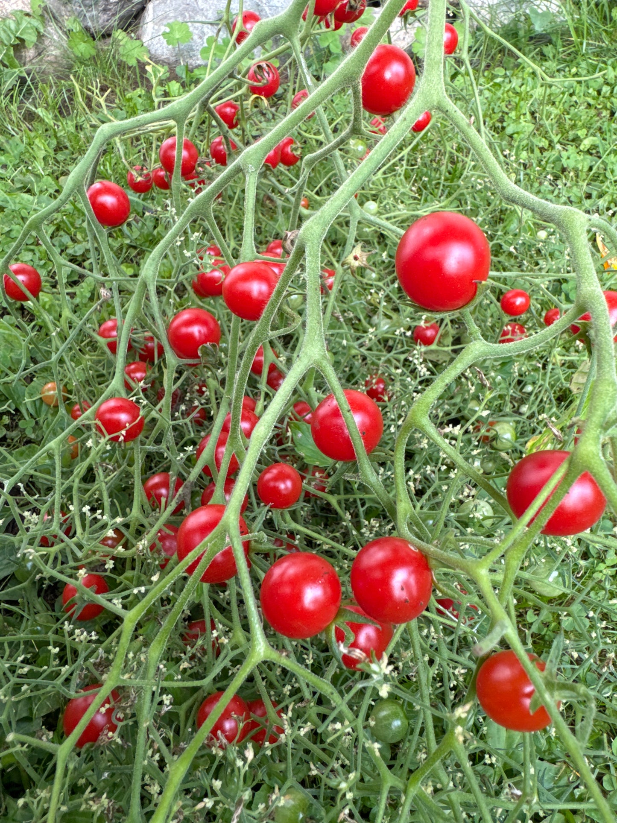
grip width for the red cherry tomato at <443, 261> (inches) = 0.7
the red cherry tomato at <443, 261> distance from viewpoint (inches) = 5.8
